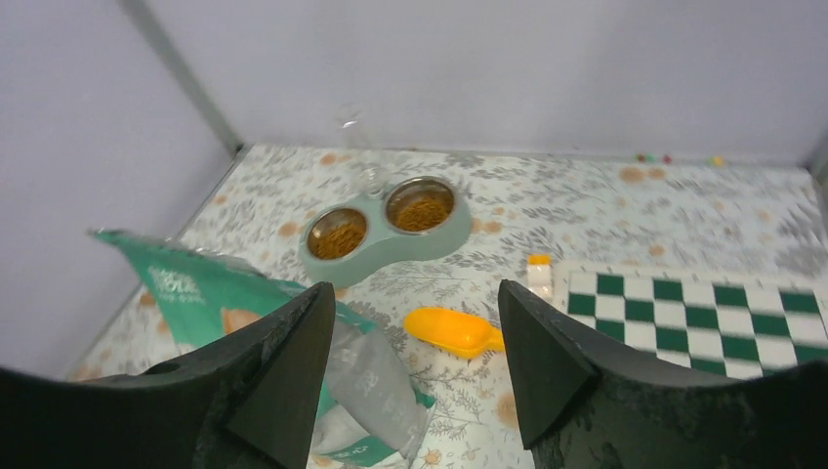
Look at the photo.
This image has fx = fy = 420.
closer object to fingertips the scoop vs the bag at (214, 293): the bag
